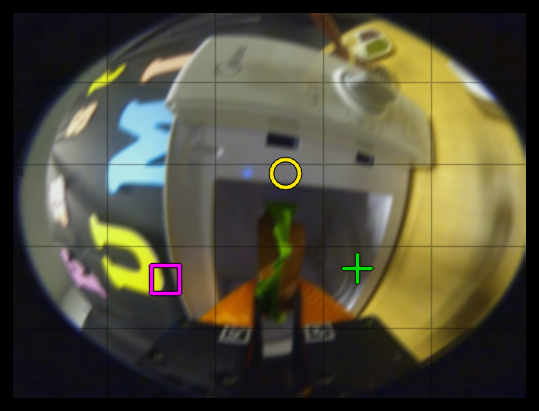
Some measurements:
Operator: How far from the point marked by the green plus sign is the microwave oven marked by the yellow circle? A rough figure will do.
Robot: I get 19 cm.
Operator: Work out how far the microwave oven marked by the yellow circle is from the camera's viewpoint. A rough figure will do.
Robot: Roughly 11 cm from the viewpoint.
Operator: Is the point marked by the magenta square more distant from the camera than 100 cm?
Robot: Nope.
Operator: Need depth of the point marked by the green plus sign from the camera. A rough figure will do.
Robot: About 20 cm.
